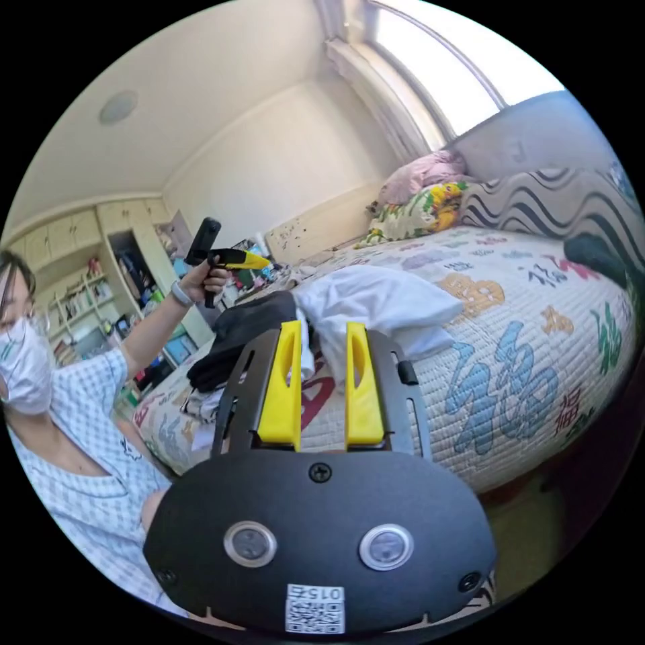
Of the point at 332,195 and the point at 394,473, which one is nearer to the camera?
the point at 394,473

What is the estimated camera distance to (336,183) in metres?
2.02

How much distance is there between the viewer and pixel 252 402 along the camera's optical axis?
6.8 cm

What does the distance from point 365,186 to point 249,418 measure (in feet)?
8.82

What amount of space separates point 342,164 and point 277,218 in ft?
3.75

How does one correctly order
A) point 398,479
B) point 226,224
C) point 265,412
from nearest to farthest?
point 398,479 → point 265,412 → point 226,224

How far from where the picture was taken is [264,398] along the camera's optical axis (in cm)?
7.1

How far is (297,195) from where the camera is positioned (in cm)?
214.6

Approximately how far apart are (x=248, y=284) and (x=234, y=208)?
3.880 feet

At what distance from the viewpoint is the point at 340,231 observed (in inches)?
88.04

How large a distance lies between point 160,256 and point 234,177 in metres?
1.63

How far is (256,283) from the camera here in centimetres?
235.0

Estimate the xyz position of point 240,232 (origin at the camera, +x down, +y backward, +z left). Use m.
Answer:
(-1.373, -2.422, 1.190)

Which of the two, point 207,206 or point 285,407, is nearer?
point 285,407

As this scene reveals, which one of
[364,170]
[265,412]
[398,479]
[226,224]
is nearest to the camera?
[398,479]

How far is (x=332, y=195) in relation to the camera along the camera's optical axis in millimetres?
2096

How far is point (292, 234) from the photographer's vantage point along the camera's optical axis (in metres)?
2.37

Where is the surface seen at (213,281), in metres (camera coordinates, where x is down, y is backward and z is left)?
(-0.094, -0.354, 0.228)

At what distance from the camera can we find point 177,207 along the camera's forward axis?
2.23 meters

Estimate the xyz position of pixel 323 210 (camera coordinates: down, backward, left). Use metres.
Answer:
(-1.495, -2.188, -0.020)

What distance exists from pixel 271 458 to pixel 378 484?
0.103ft

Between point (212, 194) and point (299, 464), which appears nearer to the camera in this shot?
point (299, 464)

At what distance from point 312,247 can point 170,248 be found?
2.36 metres
